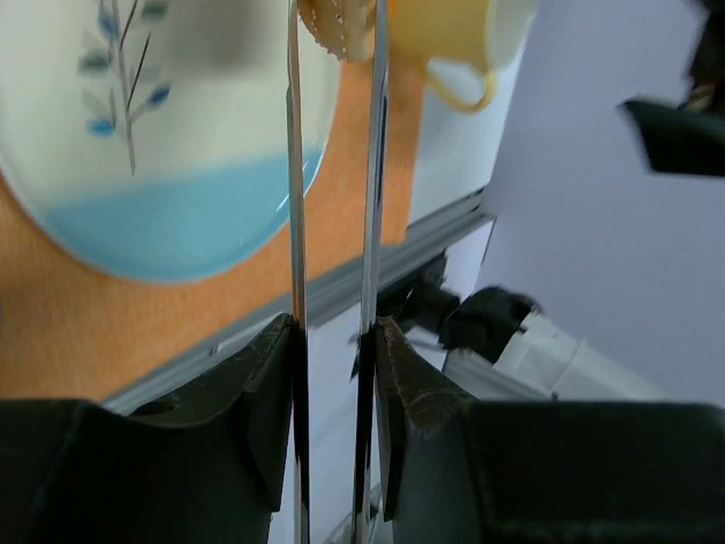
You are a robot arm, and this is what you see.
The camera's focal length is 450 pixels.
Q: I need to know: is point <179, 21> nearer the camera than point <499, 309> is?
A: yes
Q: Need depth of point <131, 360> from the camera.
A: Close to 0.260 m.
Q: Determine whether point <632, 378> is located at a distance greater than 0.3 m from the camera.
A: yes
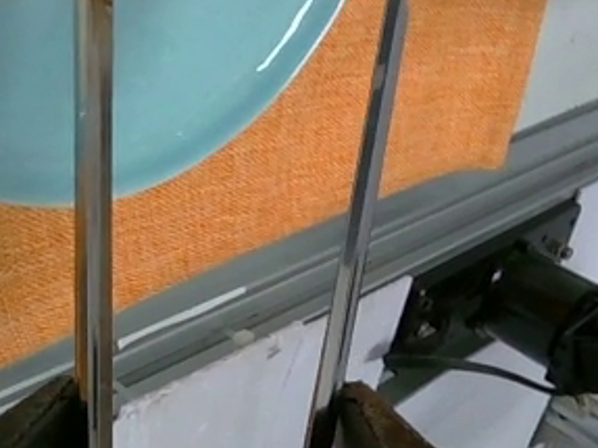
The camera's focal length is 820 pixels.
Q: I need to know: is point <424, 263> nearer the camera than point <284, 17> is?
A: no
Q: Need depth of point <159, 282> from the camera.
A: Close to 0.295 m.
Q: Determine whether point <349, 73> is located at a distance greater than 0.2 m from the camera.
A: yes
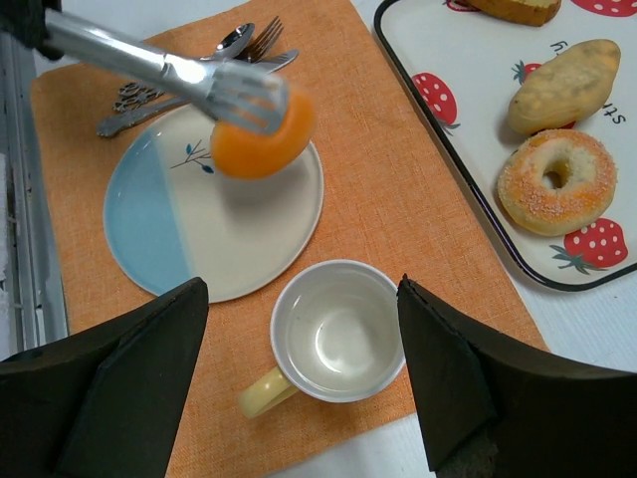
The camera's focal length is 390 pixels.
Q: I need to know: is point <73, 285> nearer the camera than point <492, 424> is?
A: no
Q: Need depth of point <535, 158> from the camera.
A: Close to 0.321 m.
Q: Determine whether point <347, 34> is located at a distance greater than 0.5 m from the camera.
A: no
